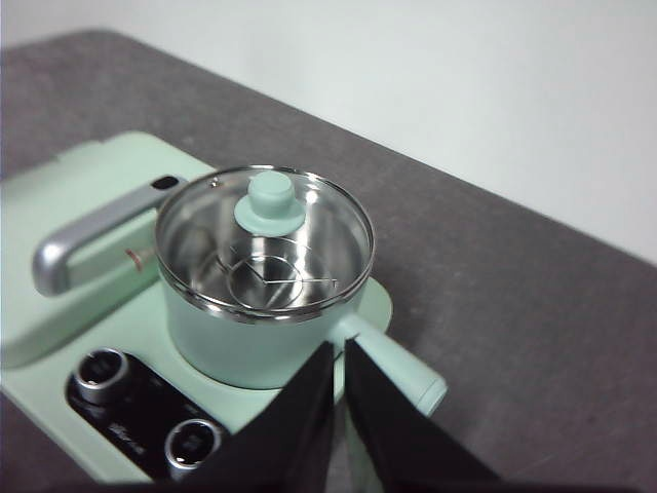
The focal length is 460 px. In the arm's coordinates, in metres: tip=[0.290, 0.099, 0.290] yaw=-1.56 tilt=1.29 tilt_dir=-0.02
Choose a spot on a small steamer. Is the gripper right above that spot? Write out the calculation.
Small steamer: pixel (240, 343)
Spot straight below the gripper: below the image
Gap right in the image ≈ -0.046 m
Gap up in the image ≈ 0.120 m
Image right, in the arm's axes = (cos(yaw), sin(yaw)) = (cos(-1.56), sin(-1.56)) = (0.011, -1.000)
Image up, in the arm's axes = (-sin(yaw), cos(yaw)) = (1.000, 0.011)
Move = gap right × image right + gap up × image up = -0.046 × (0.011, -1.000) + 0.120 × (1.000, 0.011) = (0.119, 0.047) m
Goal = tip + move = (0.290, 0.099) + (0.119, 0.047) = (0.409, 0.146) m
Length of the move = √(0.119² + 0.047²) = 0.128 m
Lined up (within 0.02 m)? 0.128 ≥ 0.02, so no
